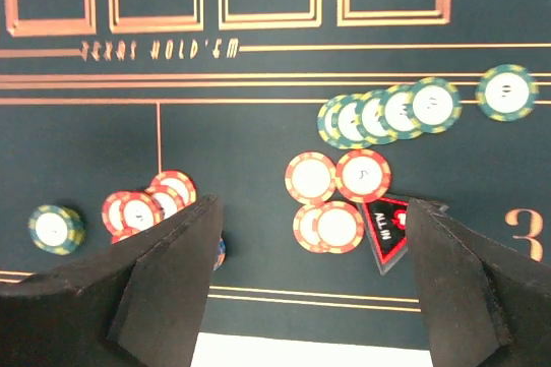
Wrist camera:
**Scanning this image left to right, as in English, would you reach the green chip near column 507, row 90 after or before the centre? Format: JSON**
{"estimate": "after"}

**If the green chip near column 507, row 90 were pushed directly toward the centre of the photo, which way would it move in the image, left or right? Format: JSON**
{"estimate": "left"}

